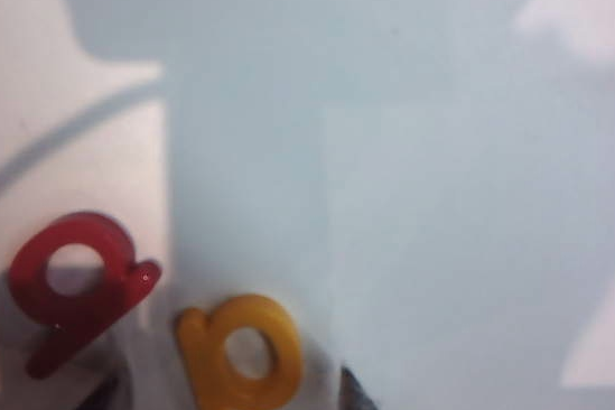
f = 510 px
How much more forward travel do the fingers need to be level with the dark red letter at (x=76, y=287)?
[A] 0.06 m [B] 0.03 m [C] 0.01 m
[C] 0.01 m
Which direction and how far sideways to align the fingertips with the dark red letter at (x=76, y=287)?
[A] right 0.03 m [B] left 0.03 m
[B] left 0.03 m
